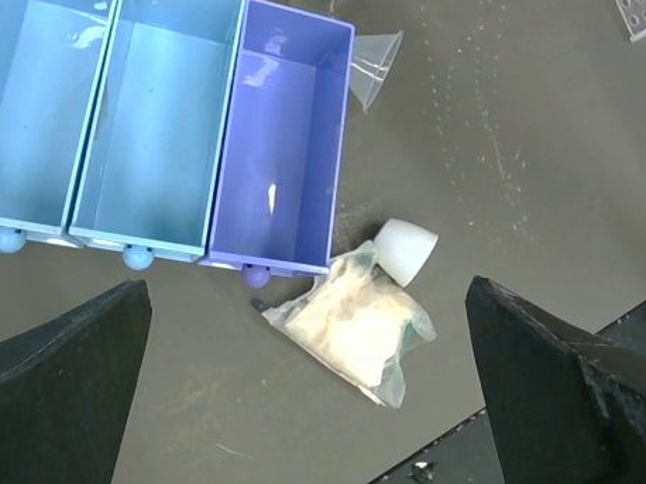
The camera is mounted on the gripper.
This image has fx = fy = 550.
1. I'm trying to figure out if the spot at pixel 316,304 or the spot at pixel 516,442 is closer to the camera. Which? Reply in plain English.
Comparing the spot at pixel 316,304 and the spot at pixel 516,442, the smaller distance from the camera belongs to the spot at pixel 516,442.
2. Any idea how far the spot at pixel 516,442 is from the spot at pixel 316,304, in inches? Reply in plain English.
The Euclidean distance from the spot at pixel 516,442 to the spot at pixel 316,304 measures 10.6 inches.
3. Can you tell if the spot at pixel 68,119 is more than 26 inches away from the camera? (Y/N)
N
4. The spot at pixel 165,376 is how far from the camera, in inches? Reply in plain English.
The photo places the spot at pixel 165,376 at a depth of 14.5 inches.
